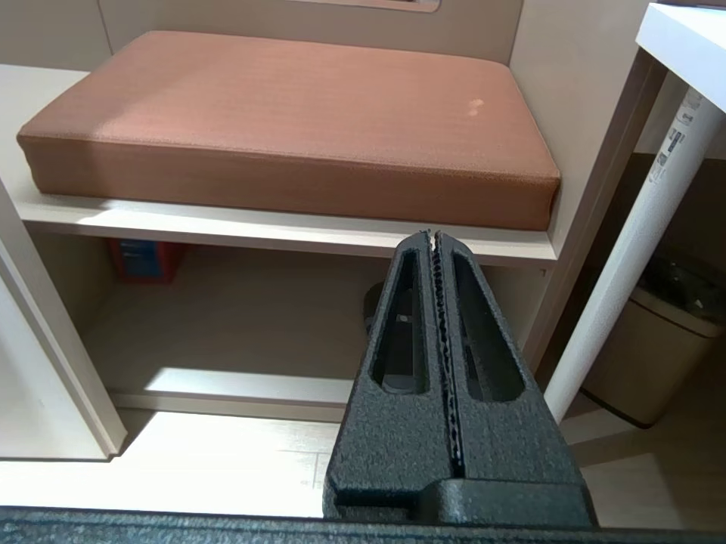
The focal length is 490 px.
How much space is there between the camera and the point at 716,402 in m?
0.939

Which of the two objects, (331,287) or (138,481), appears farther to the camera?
(331,287)

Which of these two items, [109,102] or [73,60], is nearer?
[109,102]

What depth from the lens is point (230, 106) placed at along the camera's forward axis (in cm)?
67.9

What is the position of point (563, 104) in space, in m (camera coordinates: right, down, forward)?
(0.262, -0.218, 0.625)

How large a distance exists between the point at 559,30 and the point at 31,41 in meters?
0.956

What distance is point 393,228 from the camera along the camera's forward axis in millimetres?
641

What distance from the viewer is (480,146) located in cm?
63.9

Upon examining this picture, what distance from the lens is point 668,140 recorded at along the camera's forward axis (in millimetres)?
436

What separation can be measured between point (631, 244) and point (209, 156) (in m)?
0.496

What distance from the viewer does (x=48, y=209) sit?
0.639m

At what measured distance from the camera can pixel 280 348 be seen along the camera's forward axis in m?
0.925

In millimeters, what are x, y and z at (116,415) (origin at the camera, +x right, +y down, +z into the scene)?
(-404, 236, 813)

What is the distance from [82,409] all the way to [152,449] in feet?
0.526

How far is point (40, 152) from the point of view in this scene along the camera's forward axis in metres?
0.622

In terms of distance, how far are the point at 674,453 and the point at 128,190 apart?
1.004m

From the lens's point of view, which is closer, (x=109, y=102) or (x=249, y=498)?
(x=109, y=102)

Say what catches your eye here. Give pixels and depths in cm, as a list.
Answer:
- brown seat cushion (290, 112): 67.5 cm
